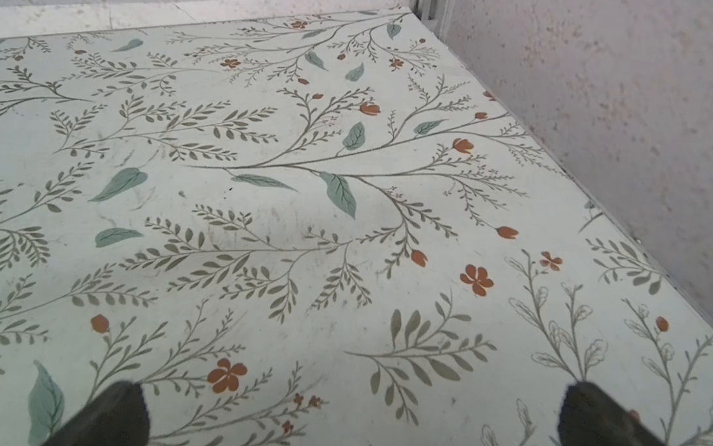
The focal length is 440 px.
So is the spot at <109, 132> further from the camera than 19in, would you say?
no
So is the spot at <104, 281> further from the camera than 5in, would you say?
yes
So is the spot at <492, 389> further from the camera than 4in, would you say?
yes
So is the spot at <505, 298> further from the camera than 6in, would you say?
yes
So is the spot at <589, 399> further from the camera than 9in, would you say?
no
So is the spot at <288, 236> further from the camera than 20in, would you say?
no
